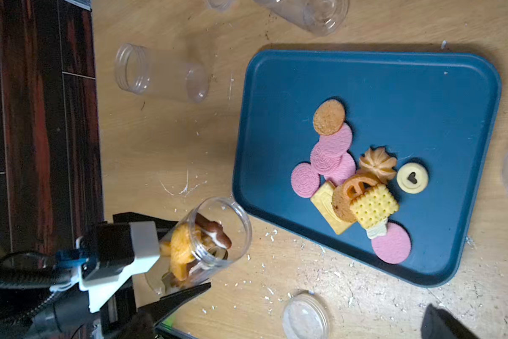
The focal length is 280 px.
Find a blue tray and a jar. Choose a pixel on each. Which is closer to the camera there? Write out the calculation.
Blue tray: pixel (401, 98), depth ~ 30.5 cm
Jar: pixel (201, 245), depth ~ 26.1 cm
Compare the depths: 26.1 < 30.5
Answer: jar
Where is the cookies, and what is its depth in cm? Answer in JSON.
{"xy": [353, 181], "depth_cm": 31.6}
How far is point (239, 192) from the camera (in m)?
0.439
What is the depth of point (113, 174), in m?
0.665
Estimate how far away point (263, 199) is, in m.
0.417
